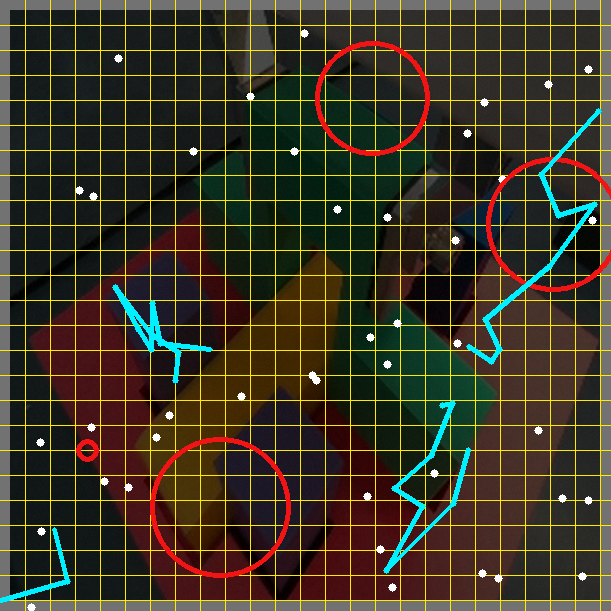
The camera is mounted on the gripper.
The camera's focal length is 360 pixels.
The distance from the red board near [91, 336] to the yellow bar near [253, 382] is 10.2 centimetres.
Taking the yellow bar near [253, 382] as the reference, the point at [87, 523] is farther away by 4.4 centimetres.
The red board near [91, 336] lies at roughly 19.7 centimetres from the camera.
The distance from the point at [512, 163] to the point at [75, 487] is 43.5 centimetres.
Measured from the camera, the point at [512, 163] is 37.4 centimetres away.
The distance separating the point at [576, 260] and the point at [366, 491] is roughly 27.3 centimetres.
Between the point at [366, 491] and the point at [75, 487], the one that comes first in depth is the point at [366, 491].
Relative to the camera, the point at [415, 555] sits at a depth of 15.4 centimetres.
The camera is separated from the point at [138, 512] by 15.6 centimetres.
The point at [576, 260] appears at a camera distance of 31.1 centimetres.
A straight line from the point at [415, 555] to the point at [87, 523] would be 17.7 centimetres long.
